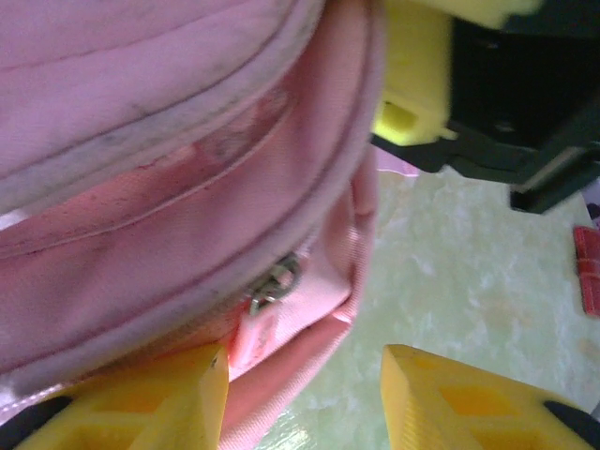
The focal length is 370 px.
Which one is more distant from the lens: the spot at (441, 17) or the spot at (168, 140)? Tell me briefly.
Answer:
The spot at (441, 17), it's more distant.
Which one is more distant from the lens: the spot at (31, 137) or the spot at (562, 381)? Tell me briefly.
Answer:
The spot at (562, 381), it's more distant.
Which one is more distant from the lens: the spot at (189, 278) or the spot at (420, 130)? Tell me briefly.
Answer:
The spot at (420, 130), it's more distant.
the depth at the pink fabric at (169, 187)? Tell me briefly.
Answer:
2.9 inches from the camera.
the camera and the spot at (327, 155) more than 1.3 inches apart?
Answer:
Yes.
